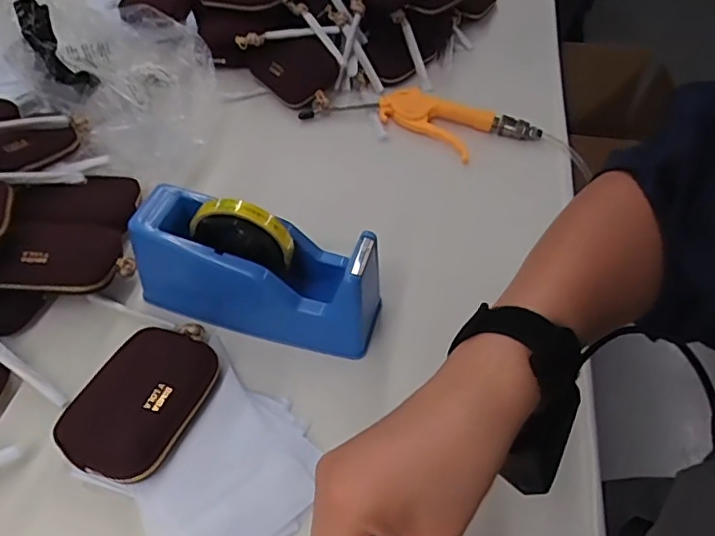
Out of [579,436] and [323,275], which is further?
[323,275]

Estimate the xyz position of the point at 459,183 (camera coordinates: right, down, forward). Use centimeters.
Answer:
(11.5, -9.6, 64.3)

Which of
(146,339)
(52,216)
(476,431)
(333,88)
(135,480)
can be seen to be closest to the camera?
(476,431)

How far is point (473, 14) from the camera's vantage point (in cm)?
84.3

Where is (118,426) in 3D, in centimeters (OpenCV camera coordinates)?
(-16.7, 11.1, 39.8)

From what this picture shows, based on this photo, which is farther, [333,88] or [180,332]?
[333,88]

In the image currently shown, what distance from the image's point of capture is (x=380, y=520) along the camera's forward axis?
0.24 meters

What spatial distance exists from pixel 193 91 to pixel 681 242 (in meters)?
0.57

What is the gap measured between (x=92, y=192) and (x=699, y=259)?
1.727ft

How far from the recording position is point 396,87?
72.8 centimetres

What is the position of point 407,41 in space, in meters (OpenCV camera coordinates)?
(0.066, -0.298, 0.748)

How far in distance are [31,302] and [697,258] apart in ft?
1.65

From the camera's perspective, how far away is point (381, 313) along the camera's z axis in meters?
0.53

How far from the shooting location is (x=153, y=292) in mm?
503

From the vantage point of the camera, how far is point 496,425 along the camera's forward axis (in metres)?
0.26

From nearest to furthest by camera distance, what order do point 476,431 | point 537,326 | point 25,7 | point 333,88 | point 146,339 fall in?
point 476,431 < point 537,326 < point 146,339 < point 25,7 < point 333,88

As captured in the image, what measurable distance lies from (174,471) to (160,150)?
0.32 meters

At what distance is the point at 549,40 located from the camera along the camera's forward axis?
3.504 ft

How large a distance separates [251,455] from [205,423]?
0.04 metres

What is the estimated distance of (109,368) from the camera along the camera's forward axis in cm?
42.4

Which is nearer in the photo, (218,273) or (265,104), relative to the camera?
(218,273)

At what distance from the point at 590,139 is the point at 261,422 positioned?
1.02 m

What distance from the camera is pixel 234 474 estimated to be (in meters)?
0.41
